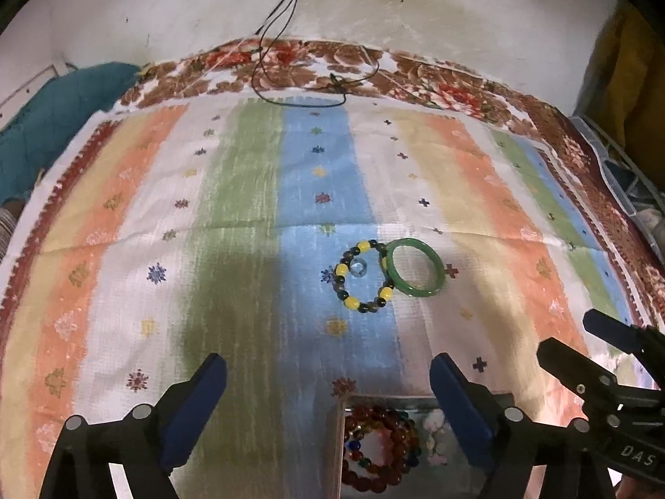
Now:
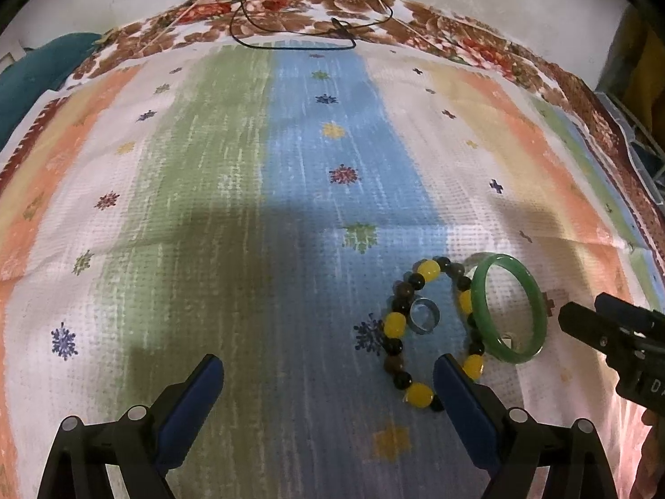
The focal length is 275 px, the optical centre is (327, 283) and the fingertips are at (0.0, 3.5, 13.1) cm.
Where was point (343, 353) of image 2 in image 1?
[313, 283]
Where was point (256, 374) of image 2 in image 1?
[270, 289]
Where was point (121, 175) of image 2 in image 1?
[189, 190]
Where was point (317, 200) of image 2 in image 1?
[306, 212]
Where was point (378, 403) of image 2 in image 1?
[330, 307]
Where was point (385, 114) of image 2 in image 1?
[355, 159]
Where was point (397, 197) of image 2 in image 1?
[351, 209]
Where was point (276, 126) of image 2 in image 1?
[286, 168]
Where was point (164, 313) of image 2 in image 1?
[224, 260]
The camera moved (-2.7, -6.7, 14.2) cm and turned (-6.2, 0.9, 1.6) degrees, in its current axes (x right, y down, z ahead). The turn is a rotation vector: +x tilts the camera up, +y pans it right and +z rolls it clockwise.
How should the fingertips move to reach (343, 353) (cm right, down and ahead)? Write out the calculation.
Same point in image 1: (313, 283)
Lens distortion: small
Corrected for the turn = (313, 283) rotated by (6.2, -0.9, -1.6) degrees = (308, 254)
Disparity in y = 254 - 353 = -99 px
Pixels from centre = 254 - 283 = -29 px
Depth = (focal length * move down - pixels from centre * move ahead) / disparity = (275 * (-6.7) - (-29) * 14.2) / (-99) = (-1842.5 - (-411.8)) / (-99) = -1430.7 / (-99) = 14.5 cm
Right of the camera = (x - centre x) * depth / focal length = (343 - 327) * 14.5 / 275 = 0.8 cm
Down from the camera = (y - centre y) * depth / focal length = (353 - 283) * 14.5 / 275 = 3.7 cm
Offset = (right, down, depth) - fingertips = (0.8, 3.7, 14.5) - (0.0, 3.5, 13.1) = (0.8, 0.2, 1.4) cm
Between the fingers? maybe
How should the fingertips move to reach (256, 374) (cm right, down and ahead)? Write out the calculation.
Same point in image 1: (270, 289)
Lens distortion: small
Corrected for the turn = (270, 289) rotated by (6.2, -0.9, -1.6) degrees = (265, 261)
Disparity in y = 261 - 374 = -113 px
Pixels from centre = 261 - 283 = -22 px
Depth = (focal length * move down - pixels from centre * move ahead) / disparity = (275 * (-6.7) - (-22) * 14.2) / (-113) = (-1842.5 - (-312.4)) / (-113) = -1530.1 / (-113) = 13.5 cm
Right of the camera: about -3.7 cm
Down from the camera: about 4.8 cm
Offset = (right, down, depth) - fingertips = (-3.7, 4.8, 13.5) - (0.0, 3.5, 13.1) = (-3.7, 1.3, 0.4) cm
Between the fingers? maybe
